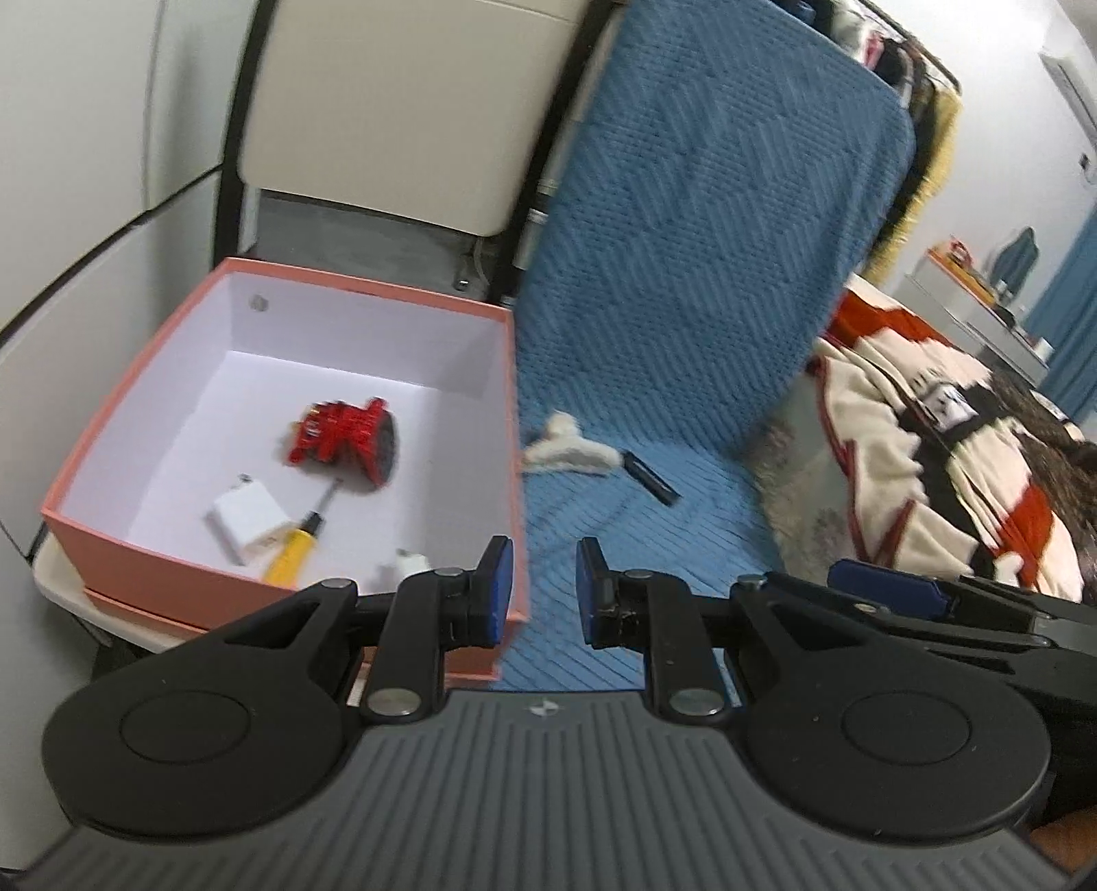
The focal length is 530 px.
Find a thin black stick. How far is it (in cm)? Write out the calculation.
Location: (652, 477)
Endpoints: (621, 455), (676, 503)
Span in the image = √((676 − 621)² + (503 − 455)²) = 73 px
Actual span ≈ 8.3 cm
Distance = focal length × actual span / span in the image = 530 × 8.3 / 73 = 60.3 cm
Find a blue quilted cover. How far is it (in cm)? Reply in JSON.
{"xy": [686, 275], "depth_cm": 52.0}
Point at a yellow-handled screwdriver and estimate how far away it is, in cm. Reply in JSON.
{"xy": [295, 552], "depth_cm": 36.0}
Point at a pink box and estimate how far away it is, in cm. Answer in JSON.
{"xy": [509, 439], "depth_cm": 38.4}
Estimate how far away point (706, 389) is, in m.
0.607
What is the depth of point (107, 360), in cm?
44.7
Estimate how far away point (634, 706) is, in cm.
6.1
